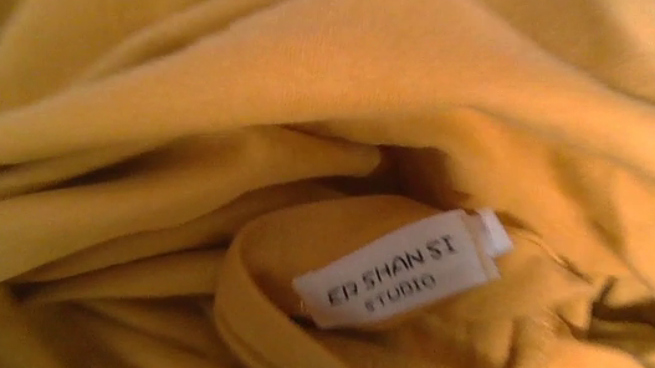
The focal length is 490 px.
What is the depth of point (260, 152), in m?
0.100
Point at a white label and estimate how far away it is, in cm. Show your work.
Pixel: (426, 261)
Edges: (390, 232), (417, 306)
Size in the image = sqrt((417 - 390)^2 + (306 - 232)^2) = 79 px
Actual size ≈ 1.8 cm
Depth = focal length * actual size / size in the image = 490 * 1.8 / 79 = 11.2 cm
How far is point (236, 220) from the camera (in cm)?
11.1
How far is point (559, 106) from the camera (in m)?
0.084
